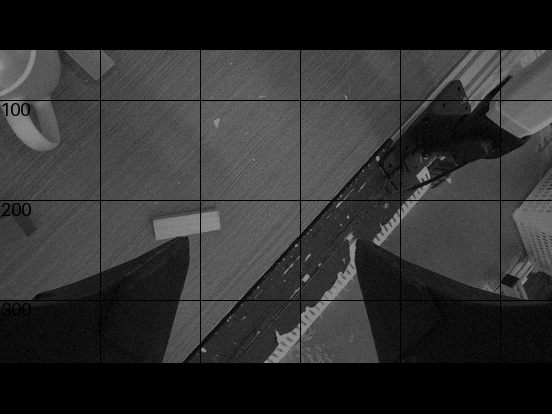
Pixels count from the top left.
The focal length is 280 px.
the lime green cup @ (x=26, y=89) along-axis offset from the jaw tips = 100 millimetres
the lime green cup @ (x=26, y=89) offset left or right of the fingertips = Left: 166 millimetres
